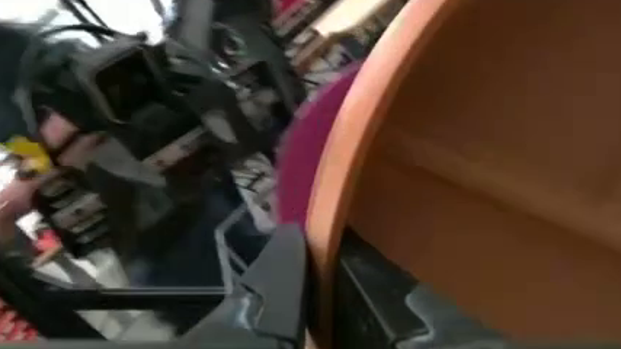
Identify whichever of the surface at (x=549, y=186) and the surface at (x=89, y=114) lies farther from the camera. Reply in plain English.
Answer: Out of the surface at (x=549, y=186) and the surface at (x=89, y=114), the one further from the camera is the surface at (x=89, y=114).
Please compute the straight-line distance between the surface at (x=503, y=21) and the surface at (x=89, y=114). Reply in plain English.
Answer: The Euclidean distance from the surface at (x=503, y=21) to the surface at (x=89, y=114) measures 12.0 in.
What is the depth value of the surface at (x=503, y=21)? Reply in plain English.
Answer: The depth of the surface at (x=503, y=21) is 4.7 in.
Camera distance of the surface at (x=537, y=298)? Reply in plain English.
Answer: From where the picture was taken, the surface at (x=537, y=298) is about 5.3 in away.
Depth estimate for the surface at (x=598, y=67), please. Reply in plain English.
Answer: From the viewpoint of this photo, the surface at (x=598, y=67) is 5.1 in away.
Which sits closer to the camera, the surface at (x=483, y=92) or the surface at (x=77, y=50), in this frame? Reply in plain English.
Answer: From the camera's viewpoint, the closer of the surface at (x=483, y=92) and the surface at (x=77, y=50) is the surface at (x=483, y=92).
